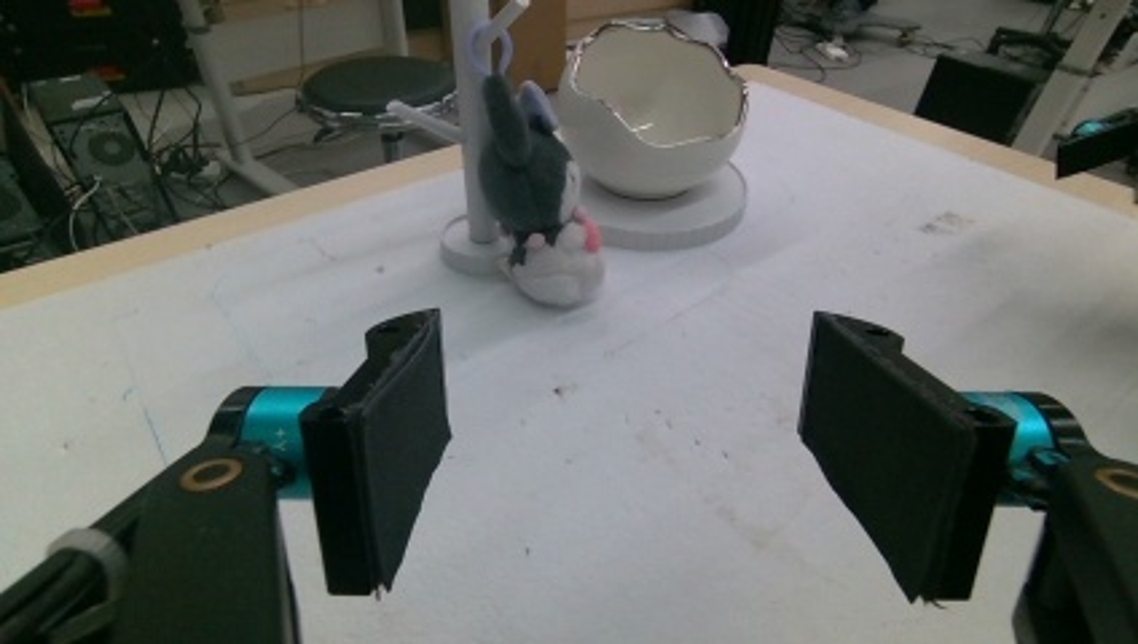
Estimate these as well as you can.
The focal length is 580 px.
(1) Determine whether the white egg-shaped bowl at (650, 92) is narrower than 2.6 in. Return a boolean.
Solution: False
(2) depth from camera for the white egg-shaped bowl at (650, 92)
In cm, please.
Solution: 46.0 cm
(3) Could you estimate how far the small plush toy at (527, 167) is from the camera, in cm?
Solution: 30.1 cm
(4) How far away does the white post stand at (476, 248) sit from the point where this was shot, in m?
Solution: 0.377 m
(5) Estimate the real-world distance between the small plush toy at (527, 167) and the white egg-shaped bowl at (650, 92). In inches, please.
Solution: 8.2 in
